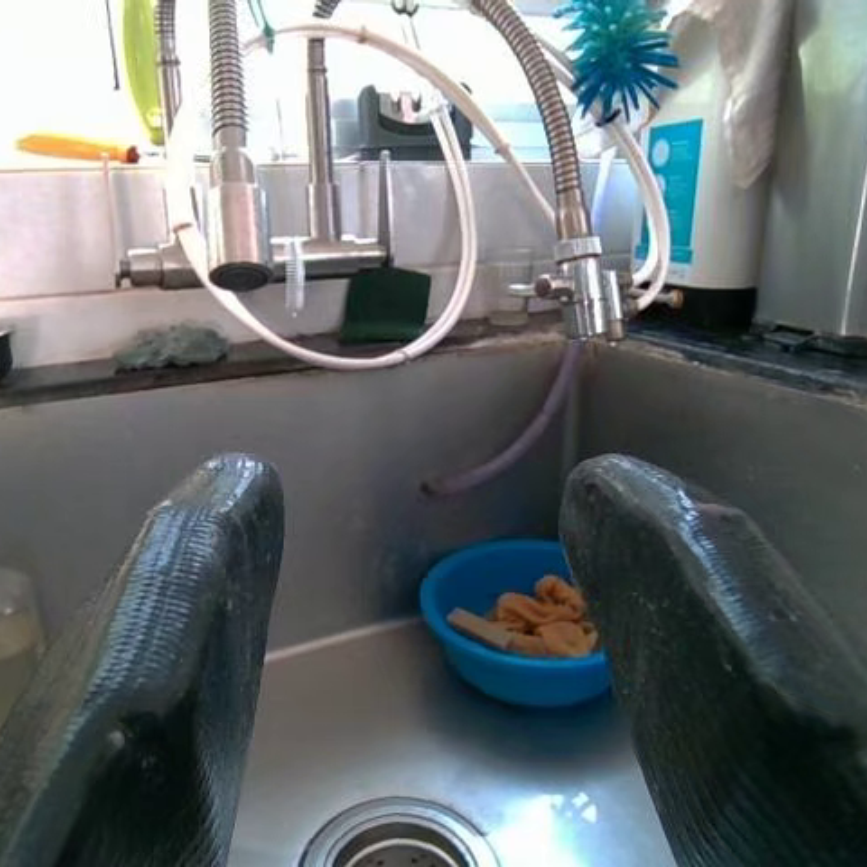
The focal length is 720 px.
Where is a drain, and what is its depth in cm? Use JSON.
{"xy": [392, 831], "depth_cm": 40.5}
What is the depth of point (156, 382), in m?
0.453
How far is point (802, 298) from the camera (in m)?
0.463
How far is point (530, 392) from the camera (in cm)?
56.9
